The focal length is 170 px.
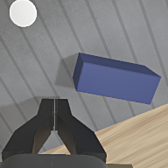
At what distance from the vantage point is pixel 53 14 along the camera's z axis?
0.138 meters

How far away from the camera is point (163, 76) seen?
0.183 m

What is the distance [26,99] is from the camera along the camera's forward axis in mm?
170

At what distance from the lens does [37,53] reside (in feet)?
0.495

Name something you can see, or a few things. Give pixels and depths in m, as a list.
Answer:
- box (115, 79): 0.143 m
- coin (23, 12): 0.130 m

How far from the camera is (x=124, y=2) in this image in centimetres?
14.4
